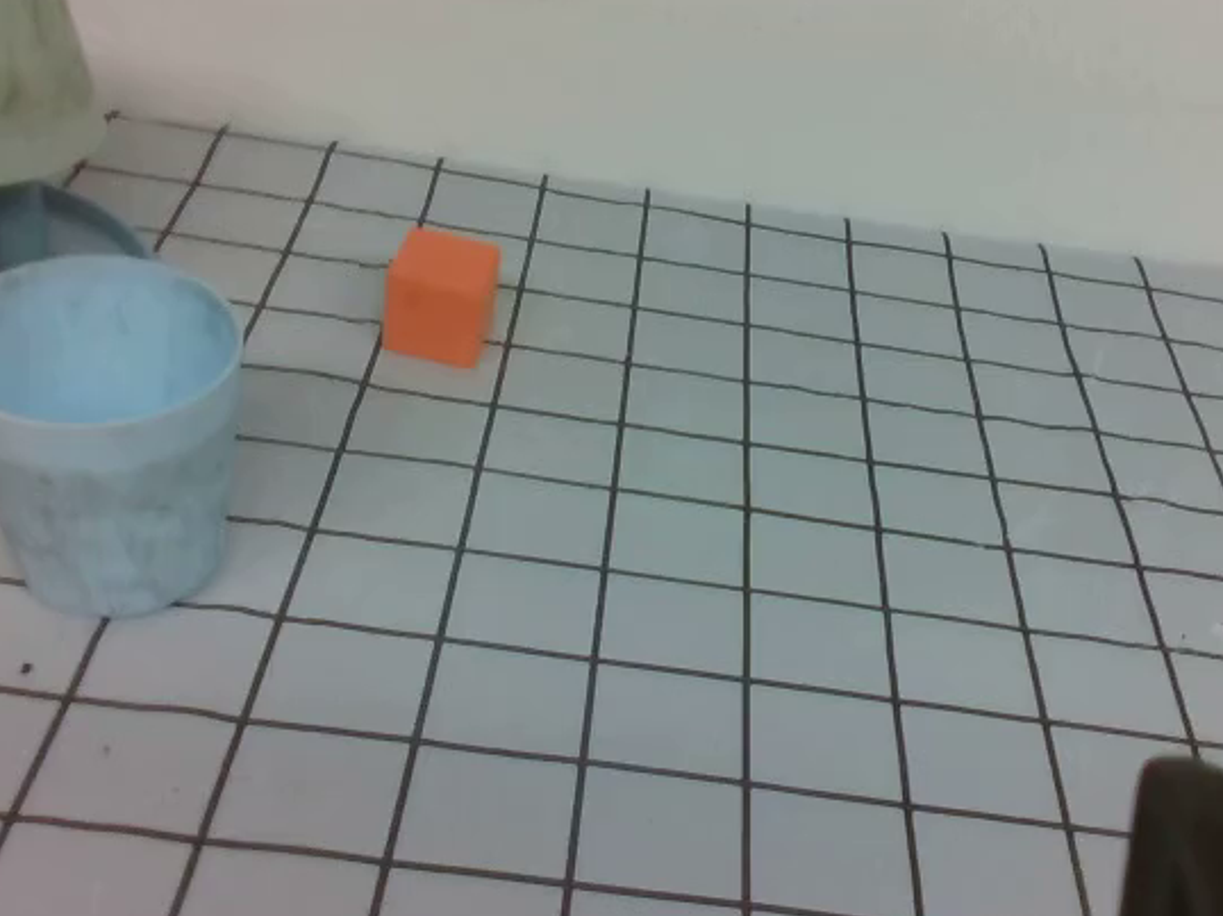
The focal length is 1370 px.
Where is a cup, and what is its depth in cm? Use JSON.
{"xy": [103, 462], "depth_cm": 31.6}
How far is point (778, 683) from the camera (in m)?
0.369
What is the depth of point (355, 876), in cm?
30.9
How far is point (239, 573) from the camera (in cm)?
36.7
